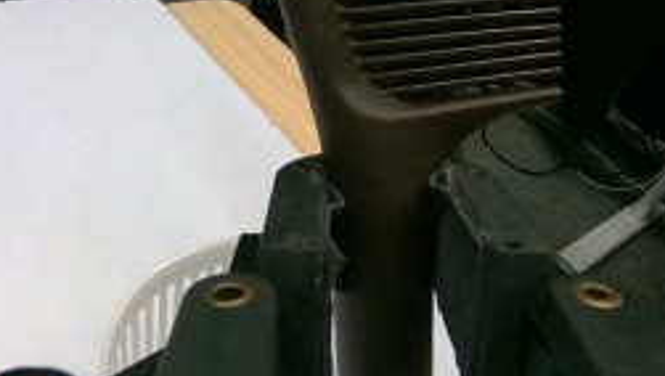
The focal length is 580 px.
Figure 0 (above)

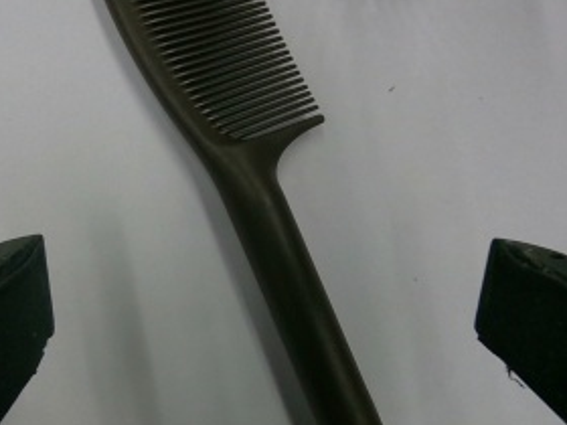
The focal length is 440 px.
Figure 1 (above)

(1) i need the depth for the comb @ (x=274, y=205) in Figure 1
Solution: Somewhere near 5.3 inches.
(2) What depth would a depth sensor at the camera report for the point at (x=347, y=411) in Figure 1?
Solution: Close to 5.4 inches.
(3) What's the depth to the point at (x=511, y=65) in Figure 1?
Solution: Roughly 7.7 inches from the viewpoint.
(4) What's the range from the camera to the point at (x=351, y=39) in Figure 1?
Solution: Close to 6.6 inches.
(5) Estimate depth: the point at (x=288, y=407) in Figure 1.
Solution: Roughly 5.8 inches.
